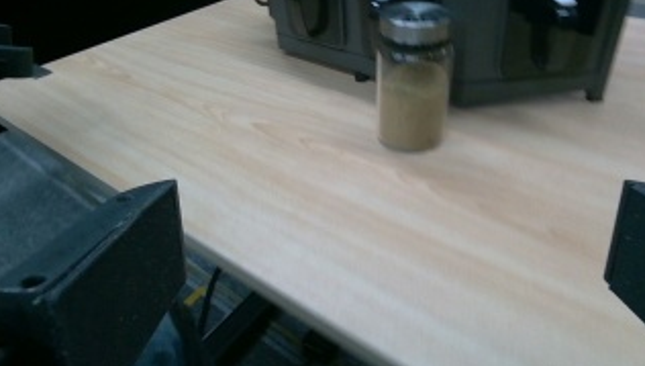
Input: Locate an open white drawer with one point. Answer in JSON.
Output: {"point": null}
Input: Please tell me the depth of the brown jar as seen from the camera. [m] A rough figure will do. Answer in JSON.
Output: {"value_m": 0.34}
